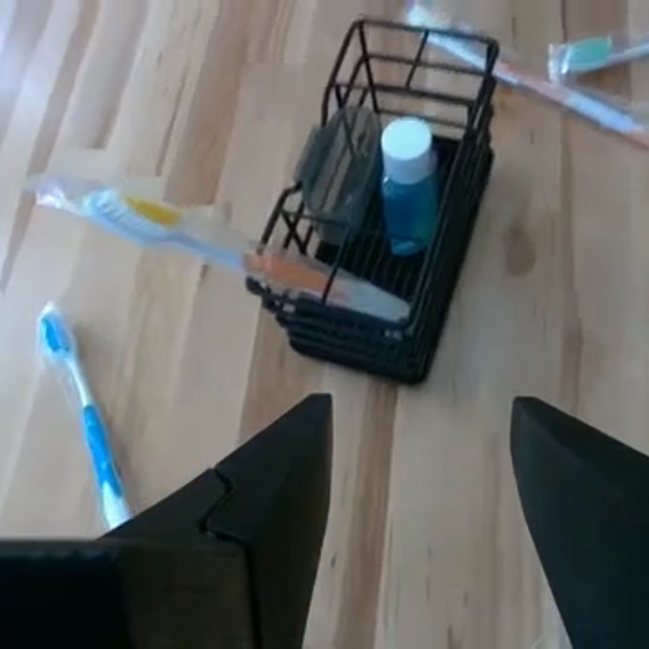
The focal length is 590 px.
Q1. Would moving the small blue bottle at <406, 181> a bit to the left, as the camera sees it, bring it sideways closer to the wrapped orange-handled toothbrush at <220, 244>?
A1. yes

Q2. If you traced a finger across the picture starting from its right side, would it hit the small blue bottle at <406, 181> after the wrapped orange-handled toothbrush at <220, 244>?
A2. no

